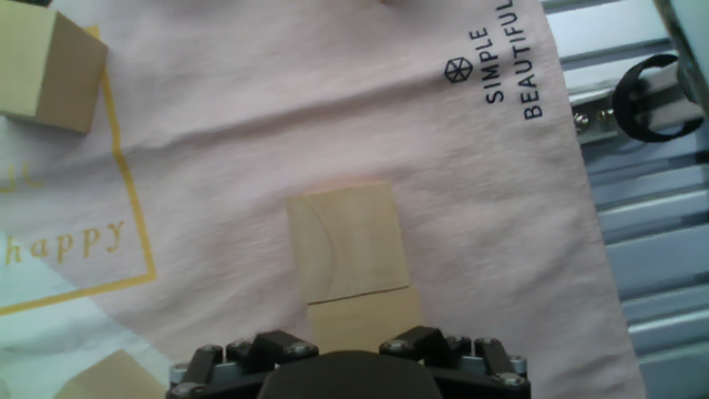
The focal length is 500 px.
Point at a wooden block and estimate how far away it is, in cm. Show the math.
Position in the image: (346, 233)
Edges: (294, 252), (400, 232)
Apparent size = √((400 - 294)² + (252 - 232)²) = 108 px
Physical size ≈ 5.9 cm
Depth = focal length × physical size / apparent size = 500 × 5.9 / 108 = 27.3 cm
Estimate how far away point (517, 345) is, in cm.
32.9
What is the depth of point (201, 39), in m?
0.33
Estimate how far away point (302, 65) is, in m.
0.33
